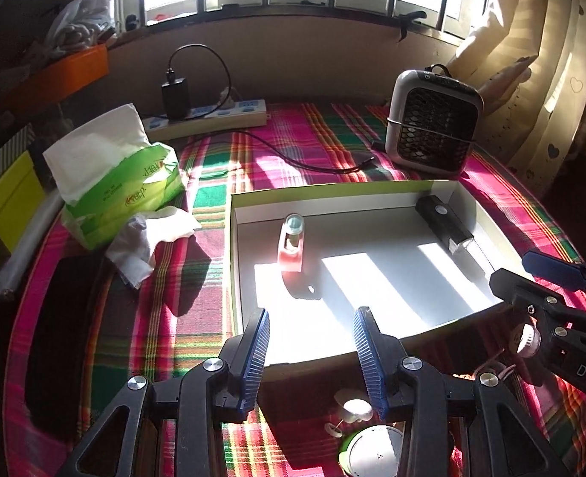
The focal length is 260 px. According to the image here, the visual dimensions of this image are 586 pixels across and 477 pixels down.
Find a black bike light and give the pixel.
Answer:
(443, 222)

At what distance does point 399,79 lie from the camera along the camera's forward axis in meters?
0.255

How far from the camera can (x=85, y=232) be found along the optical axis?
0.637ft

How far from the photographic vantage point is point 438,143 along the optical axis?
276 mm

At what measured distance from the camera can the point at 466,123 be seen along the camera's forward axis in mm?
246

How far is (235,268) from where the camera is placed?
0.193 metres

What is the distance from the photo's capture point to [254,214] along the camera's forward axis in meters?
0.236

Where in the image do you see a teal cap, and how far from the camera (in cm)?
(294, 224), 21.1 cm

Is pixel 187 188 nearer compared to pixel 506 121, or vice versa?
pixel 187 188

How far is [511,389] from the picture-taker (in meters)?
0.125

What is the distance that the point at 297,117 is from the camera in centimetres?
43.7

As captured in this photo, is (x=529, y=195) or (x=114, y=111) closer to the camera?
(x=114, y=111)

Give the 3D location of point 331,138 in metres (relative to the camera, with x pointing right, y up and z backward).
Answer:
(0.057, 0.152, -0.377)

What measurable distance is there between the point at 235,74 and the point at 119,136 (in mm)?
361

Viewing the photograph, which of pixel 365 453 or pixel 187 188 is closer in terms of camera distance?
pixel 365 453

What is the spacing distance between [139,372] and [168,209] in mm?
158

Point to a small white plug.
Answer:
[353, 408]

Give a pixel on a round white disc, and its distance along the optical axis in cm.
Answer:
(373, 453), 9.2 cm

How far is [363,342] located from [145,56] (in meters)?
0.649

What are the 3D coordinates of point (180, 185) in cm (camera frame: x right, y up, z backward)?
(-12.7, 6.0, -27.2)

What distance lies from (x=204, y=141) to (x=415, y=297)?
14.01 inches
